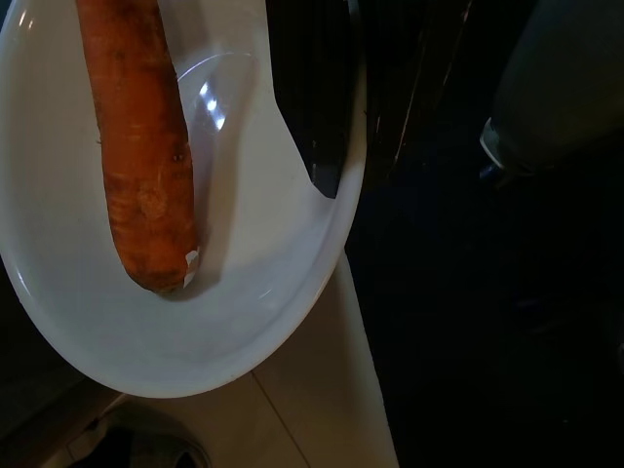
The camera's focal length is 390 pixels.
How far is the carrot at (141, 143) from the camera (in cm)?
12.1
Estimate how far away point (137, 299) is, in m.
0.142
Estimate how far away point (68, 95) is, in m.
0.157
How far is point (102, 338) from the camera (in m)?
0.128
